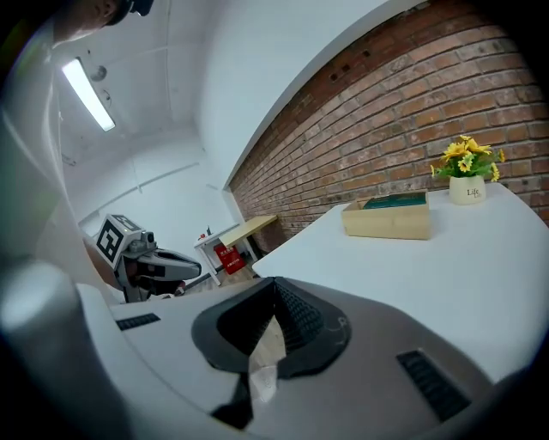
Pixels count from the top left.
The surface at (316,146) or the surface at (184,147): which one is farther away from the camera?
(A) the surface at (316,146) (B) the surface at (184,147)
B
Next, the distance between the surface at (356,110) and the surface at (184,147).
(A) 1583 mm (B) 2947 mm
B
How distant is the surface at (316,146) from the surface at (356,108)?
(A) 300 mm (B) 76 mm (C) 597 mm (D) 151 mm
A
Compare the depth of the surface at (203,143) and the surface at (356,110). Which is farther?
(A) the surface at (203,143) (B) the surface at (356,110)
A
